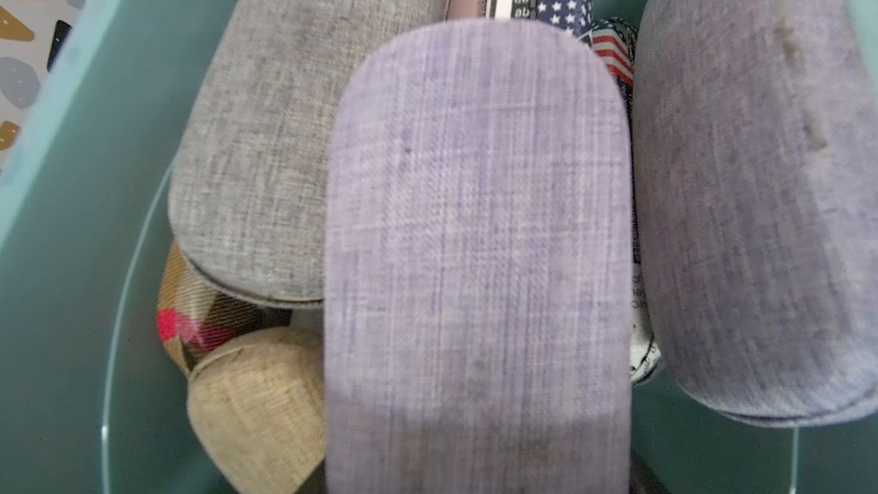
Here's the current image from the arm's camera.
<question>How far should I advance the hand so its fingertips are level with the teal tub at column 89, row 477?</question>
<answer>0.2 in</answer>
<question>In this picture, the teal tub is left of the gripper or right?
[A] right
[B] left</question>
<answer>B</answer>
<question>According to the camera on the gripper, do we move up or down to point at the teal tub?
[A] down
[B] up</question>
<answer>A</answer>
